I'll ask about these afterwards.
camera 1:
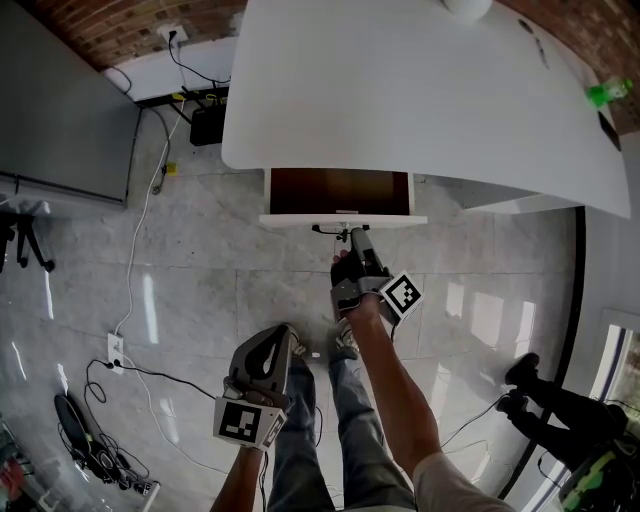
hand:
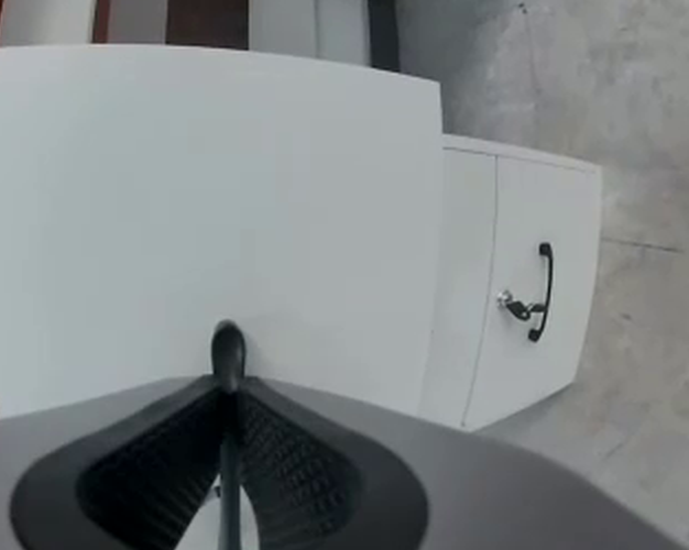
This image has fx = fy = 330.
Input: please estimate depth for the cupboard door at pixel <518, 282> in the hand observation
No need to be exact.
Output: 39 cm
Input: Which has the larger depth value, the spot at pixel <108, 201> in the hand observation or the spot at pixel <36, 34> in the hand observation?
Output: The spot at pixel <36, 34> in the hand observation
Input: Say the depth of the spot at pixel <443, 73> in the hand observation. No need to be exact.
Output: 71 cm
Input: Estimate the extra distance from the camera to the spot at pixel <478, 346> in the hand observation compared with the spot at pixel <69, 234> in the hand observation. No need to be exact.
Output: 31 cm
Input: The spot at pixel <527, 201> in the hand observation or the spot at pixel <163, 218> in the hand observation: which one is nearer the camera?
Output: The spot at pixel <163, 218> in the hand observation
